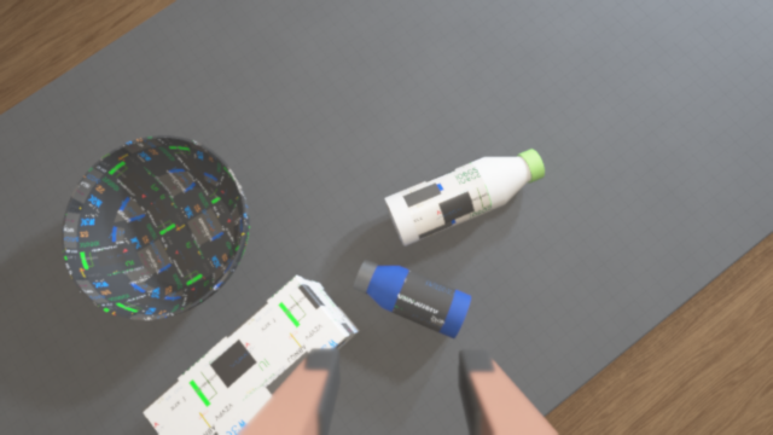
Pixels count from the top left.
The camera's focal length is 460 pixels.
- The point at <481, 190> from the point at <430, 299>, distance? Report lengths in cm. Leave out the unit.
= 11
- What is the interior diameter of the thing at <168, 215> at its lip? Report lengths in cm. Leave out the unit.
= 16
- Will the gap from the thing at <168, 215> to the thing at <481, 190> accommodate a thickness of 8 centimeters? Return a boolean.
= true
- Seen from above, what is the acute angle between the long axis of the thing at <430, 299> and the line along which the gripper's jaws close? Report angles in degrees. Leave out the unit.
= 22
